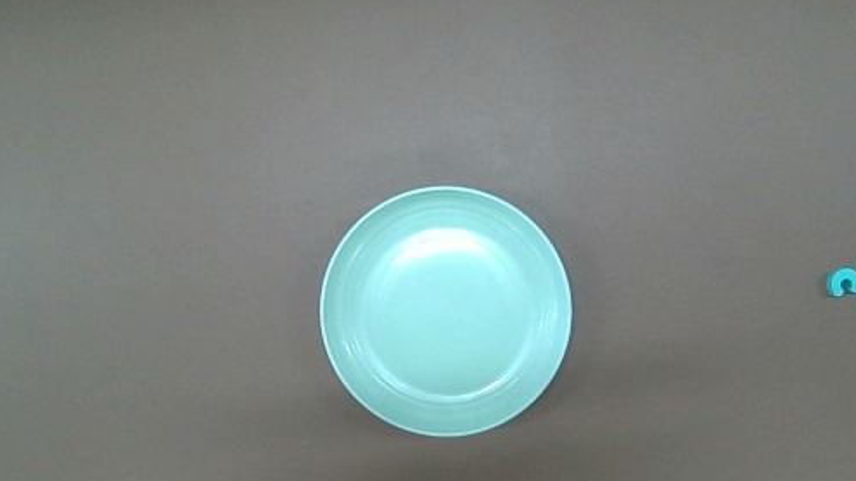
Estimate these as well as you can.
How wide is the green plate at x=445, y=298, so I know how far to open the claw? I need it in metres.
0.198 m

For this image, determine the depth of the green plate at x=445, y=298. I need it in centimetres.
54.3 cm

